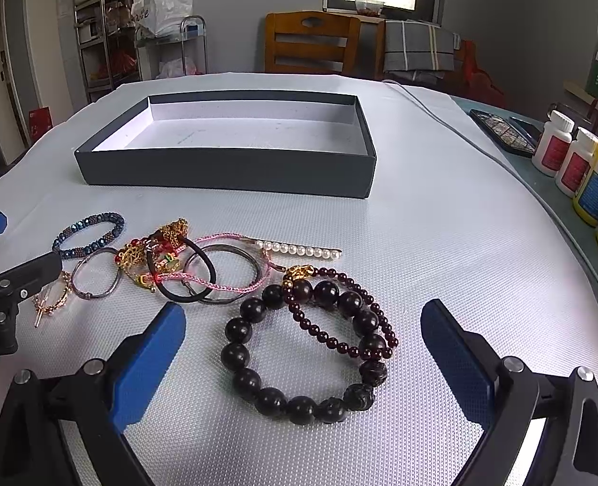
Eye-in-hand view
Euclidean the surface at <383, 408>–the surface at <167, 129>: 380 mm.
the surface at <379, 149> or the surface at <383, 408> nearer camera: The surface at <383, 408>.
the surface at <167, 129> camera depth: 338 mm.
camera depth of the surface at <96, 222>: 212 mm.
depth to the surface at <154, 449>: 102 mm.
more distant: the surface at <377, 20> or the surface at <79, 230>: The surface at <377, 20>.
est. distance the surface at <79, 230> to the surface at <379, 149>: 318 mm.
